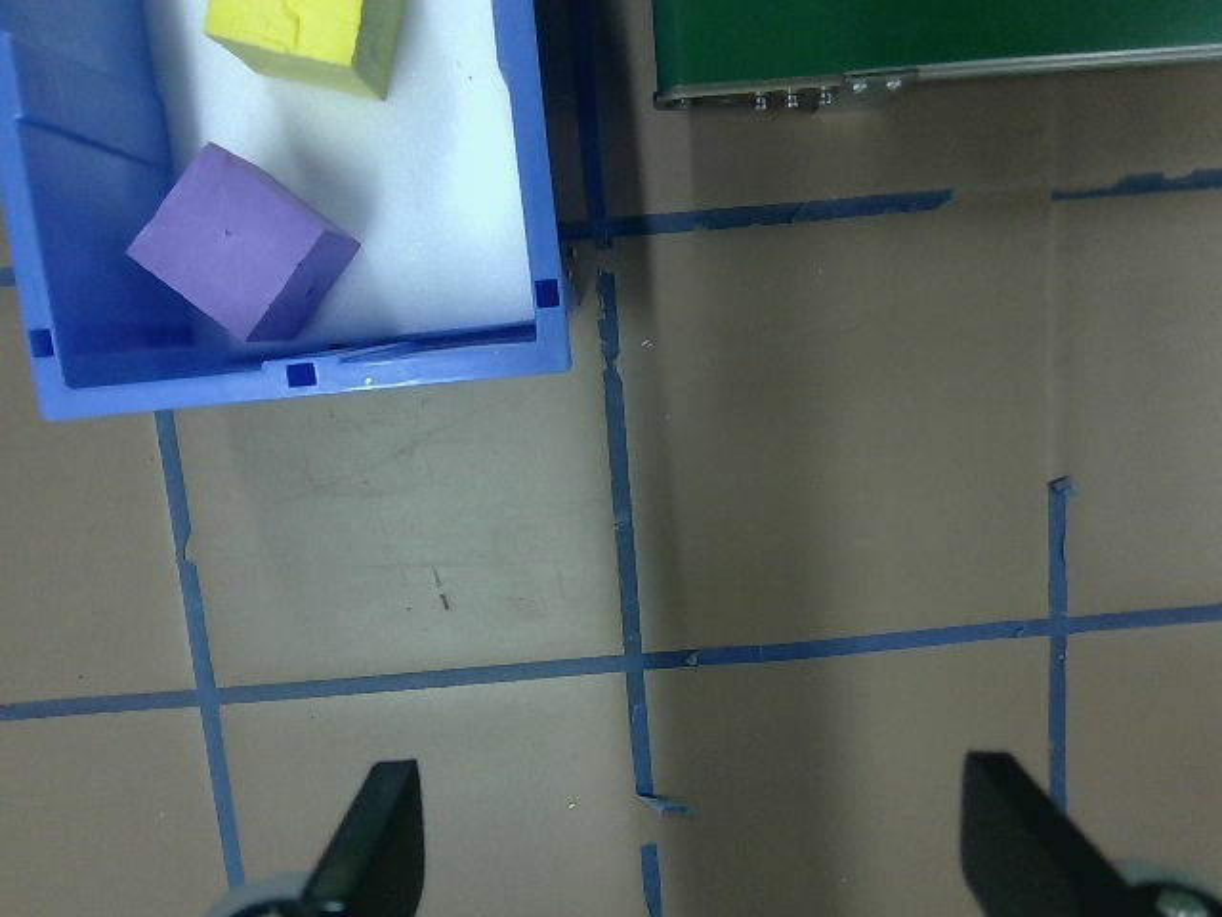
[request] Give me the width of the purple cube near [239, 241], please.
[reply] Roughly 7.9 cm
